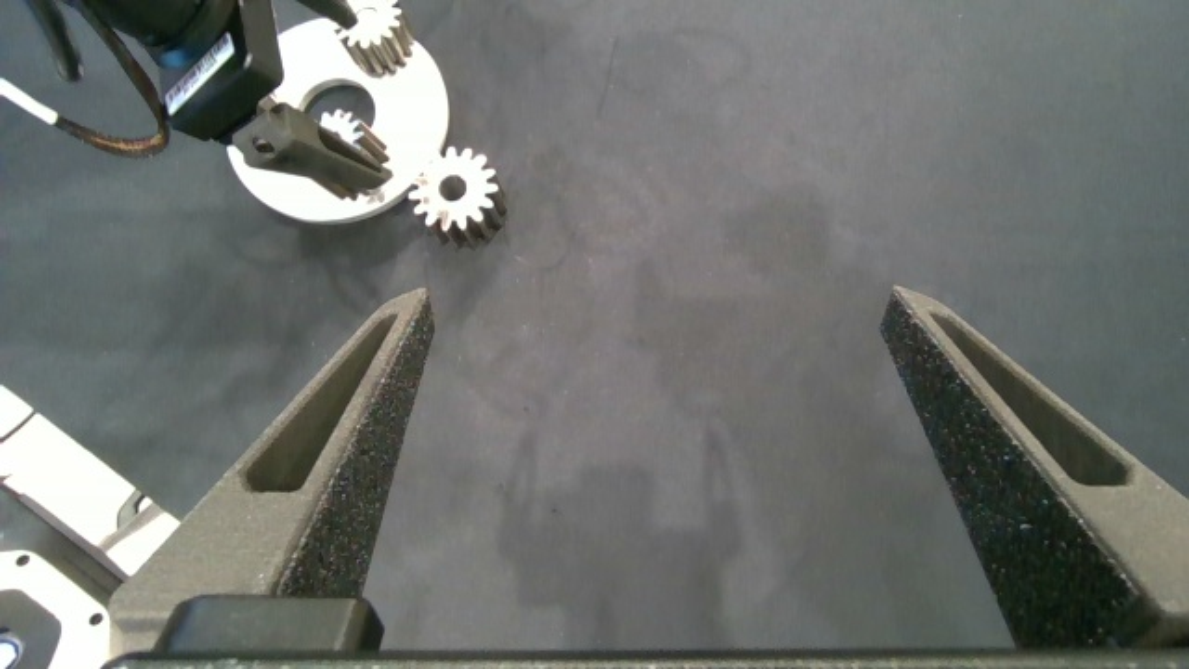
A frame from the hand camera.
Give the depth of the silver flared-tooth larger gear at pixel x=456, y=194 relative to the camera. Answer in meters. Tell me briefly. Estimated at 0.359 m.
Give your best guess for how wide the silver flared-tooth larger gear at pixel x=456, y=194 is. Answer in meters. Tell me briefly. I'd estimate 0.050 m.
